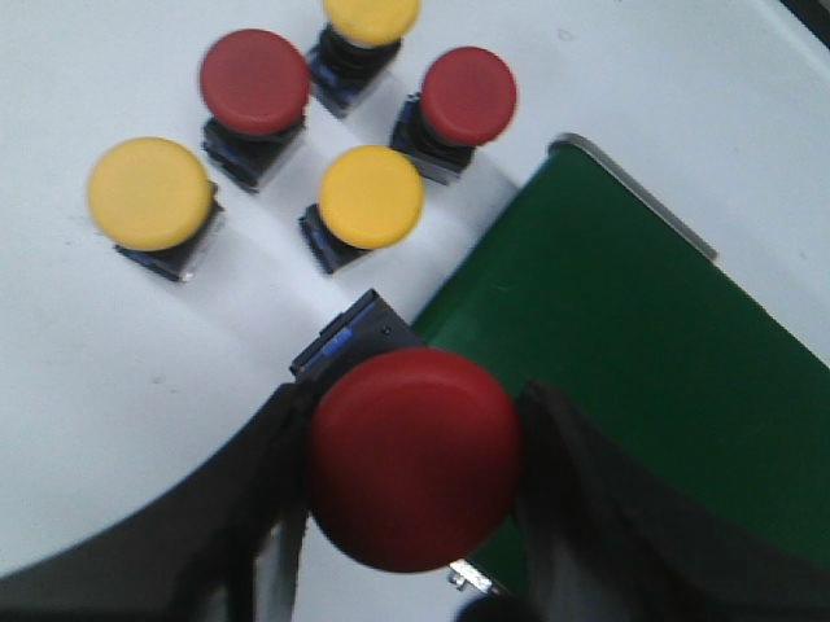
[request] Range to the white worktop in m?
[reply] around 0.268m
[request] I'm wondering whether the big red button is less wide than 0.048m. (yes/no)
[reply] yes
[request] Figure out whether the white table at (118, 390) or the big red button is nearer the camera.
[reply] the big red button
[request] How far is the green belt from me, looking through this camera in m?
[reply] around 0.247m
